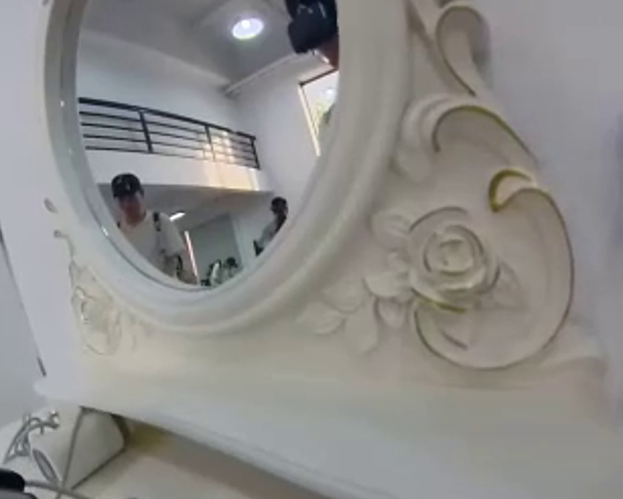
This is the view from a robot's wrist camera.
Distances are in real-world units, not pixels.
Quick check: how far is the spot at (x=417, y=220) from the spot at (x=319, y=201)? 2.9 inches.
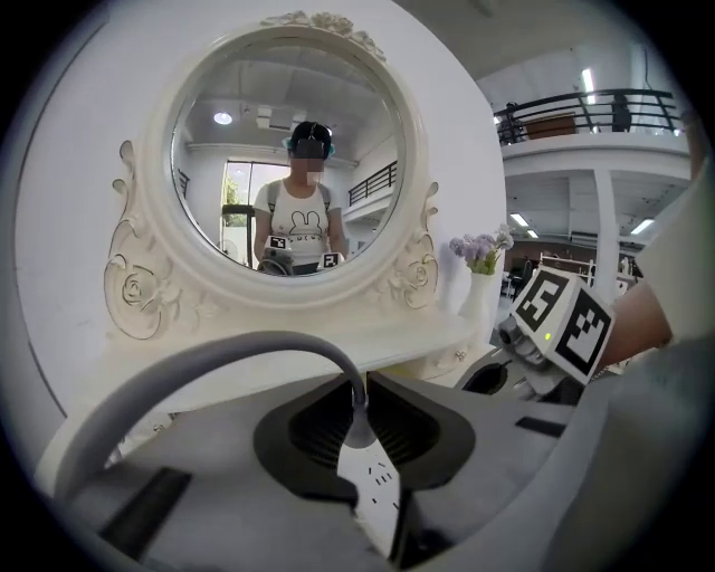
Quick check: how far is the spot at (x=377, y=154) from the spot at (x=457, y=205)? 11.0 inches.
